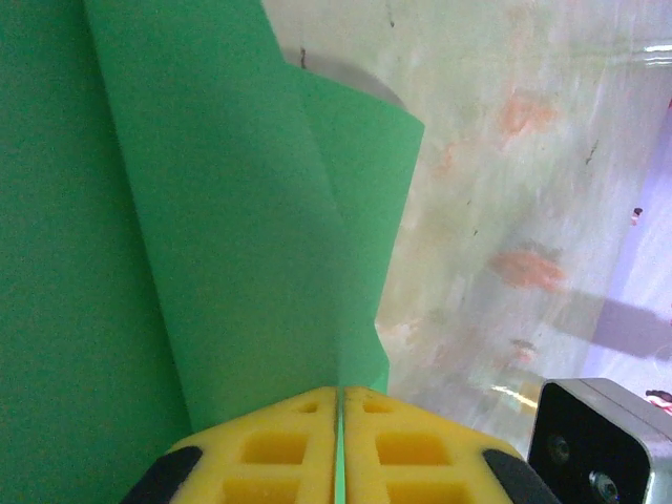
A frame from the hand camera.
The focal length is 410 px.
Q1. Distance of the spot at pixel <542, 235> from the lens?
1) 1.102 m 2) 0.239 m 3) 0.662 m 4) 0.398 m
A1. 2

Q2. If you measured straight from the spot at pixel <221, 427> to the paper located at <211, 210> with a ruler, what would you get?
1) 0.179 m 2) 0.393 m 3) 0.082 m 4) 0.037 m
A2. 4

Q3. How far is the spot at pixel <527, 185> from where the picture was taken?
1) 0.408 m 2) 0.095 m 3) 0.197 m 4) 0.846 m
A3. 3

